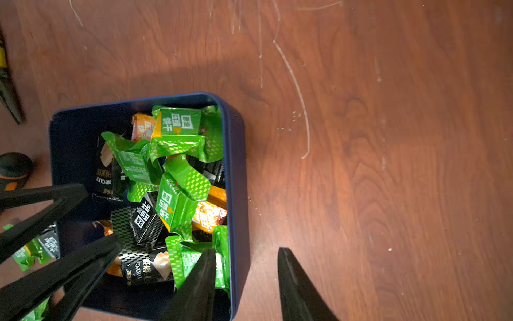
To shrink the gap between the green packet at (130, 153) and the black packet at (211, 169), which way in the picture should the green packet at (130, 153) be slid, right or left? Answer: right
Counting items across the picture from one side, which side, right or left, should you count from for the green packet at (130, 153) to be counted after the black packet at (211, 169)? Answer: right
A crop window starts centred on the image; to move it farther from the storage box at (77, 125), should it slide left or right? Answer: right
